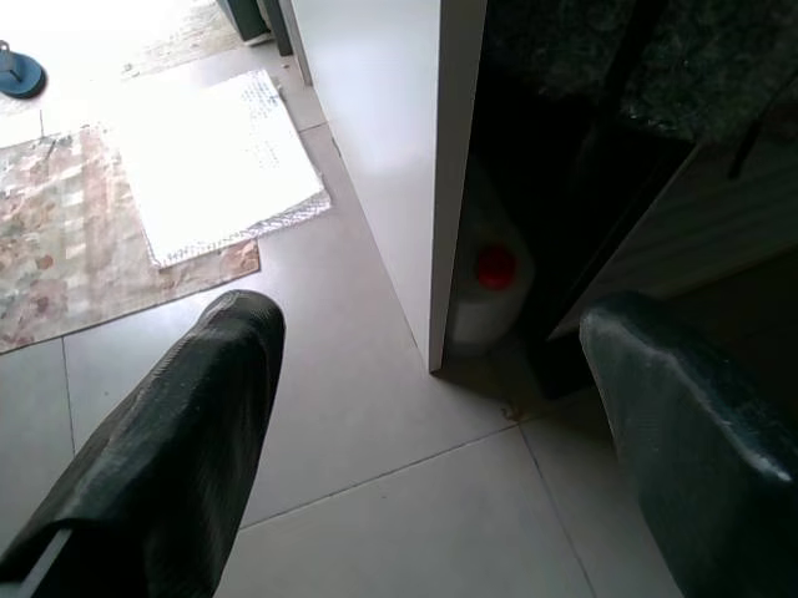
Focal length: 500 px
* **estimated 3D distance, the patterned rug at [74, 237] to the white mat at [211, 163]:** 9.9 inches
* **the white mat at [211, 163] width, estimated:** 11.7 inches
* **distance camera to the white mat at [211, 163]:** 33.8 inches
